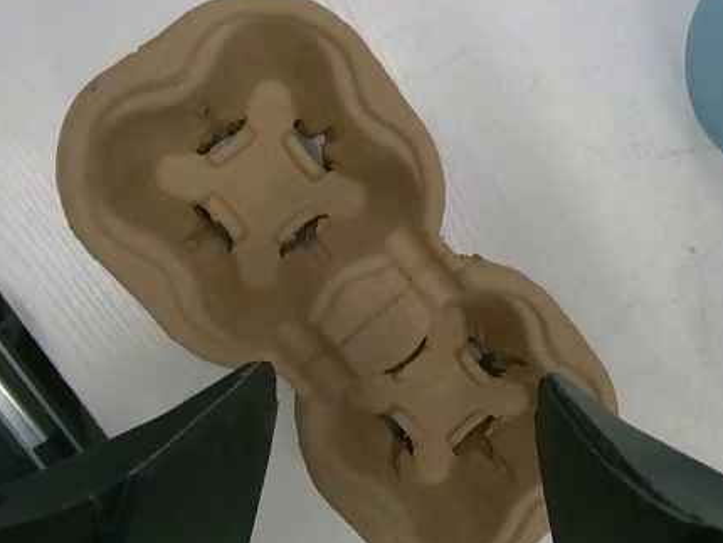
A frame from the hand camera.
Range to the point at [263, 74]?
23.4 centimeters
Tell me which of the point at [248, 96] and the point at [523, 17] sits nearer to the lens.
The point at [248, 96]
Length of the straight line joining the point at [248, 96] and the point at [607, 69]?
16.0 centimeters
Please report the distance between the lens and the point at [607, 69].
28.7 centimeters
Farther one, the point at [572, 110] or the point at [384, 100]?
The point at [572, 110]
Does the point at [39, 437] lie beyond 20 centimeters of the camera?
Yes
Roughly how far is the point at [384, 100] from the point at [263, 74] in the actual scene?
5.0 centimeters
